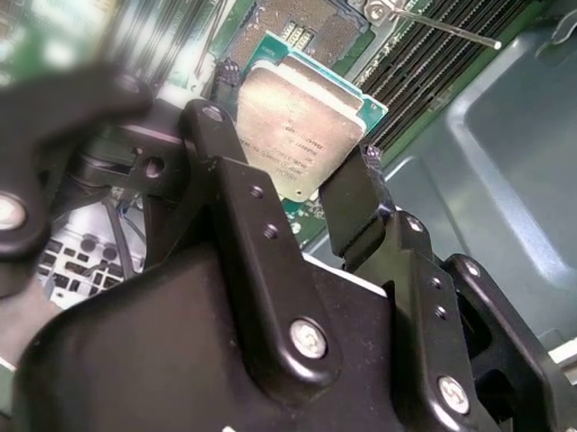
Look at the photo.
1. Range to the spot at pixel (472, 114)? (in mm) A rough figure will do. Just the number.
234
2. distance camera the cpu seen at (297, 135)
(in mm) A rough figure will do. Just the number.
149
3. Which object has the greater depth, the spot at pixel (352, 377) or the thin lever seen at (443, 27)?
thin lever seen at (443, 27)
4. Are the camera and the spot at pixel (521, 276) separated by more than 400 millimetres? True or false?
false
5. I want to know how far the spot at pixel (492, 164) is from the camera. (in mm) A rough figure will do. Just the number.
208
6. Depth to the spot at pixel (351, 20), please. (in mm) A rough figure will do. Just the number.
212
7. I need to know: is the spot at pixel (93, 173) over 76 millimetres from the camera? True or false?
true
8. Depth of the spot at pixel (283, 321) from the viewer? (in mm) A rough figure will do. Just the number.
67
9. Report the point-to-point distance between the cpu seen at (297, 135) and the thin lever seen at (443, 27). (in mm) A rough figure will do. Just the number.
77
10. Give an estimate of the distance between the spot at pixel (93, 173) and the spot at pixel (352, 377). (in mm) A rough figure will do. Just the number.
70
